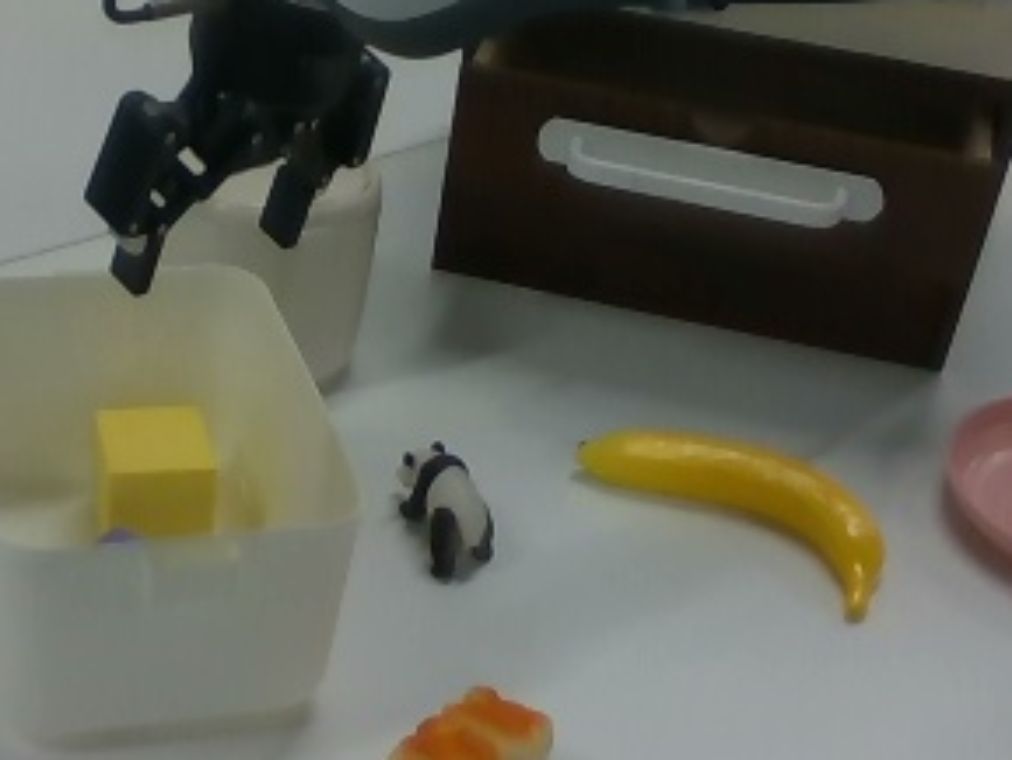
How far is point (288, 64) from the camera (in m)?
0.877
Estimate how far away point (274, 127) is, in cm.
93.7
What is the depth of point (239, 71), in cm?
88.5
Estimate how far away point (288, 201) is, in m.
1.004
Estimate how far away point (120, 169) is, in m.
0.901
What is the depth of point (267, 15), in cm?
86.4
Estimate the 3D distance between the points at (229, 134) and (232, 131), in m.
0.002
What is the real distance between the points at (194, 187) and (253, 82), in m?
0.060
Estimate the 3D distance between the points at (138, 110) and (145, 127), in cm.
0.9
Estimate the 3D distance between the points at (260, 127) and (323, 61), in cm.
5.0
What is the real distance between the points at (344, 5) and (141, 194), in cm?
20.4
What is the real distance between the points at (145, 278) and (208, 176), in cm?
6.1
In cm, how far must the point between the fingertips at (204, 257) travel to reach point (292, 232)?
4.5
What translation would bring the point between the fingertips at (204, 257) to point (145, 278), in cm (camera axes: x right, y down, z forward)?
-2.5, 1.1, -4.1
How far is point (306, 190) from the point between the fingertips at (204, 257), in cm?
5.6
